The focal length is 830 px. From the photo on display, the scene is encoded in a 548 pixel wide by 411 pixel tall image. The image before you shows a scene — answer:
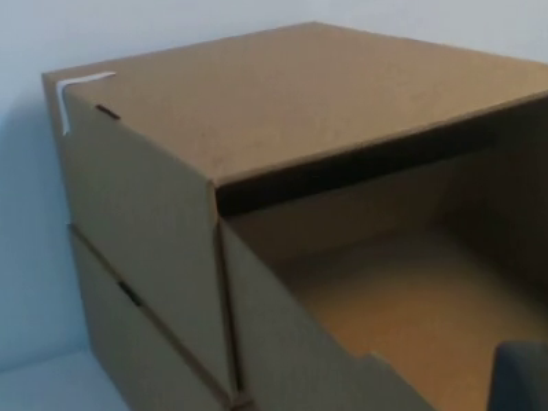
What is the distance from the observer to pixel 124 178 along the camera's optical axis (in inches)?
18.91

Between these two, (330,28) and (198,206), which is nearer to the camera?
(198,206)

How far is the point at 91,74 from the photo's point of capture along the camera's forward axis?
570 mm

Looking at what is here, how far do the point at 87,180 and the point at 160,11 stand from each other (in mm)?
144

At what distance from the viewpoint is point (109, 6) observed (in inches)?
23.43

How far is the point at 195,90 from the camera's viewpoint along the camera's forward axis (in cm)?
50.8

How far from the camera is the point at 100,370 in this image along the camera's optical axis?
0.668 metres

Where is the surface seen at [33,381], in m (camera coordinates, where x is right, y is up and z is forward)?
(-0.193, -0.142, 0.665)

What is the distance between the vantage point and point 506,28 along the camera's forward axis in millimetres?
754

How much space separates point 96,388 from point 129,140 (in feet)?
0.885

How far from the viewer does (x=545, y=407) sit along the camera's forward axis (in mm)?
96

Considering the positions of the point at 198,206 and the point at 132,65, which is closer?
the point at 198,206

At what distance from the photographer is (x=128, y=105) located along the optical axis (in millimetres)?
492

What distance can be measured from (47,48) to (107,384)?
0.850 ft

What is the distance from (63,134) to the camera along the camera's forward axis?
1.888 feet

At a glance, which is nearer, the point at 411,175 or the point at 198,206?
the point at 198,206

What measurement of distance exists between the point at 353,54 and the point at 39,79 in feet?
0.745

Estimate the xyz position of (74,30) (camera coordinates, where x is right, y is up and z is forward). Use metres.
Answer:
(-0.141, 0.124, 0.592)

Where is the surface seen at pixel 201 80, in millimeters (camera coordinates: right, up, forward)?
(-46, 79, 528)

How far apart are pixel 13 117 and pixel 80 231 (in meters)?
0.096
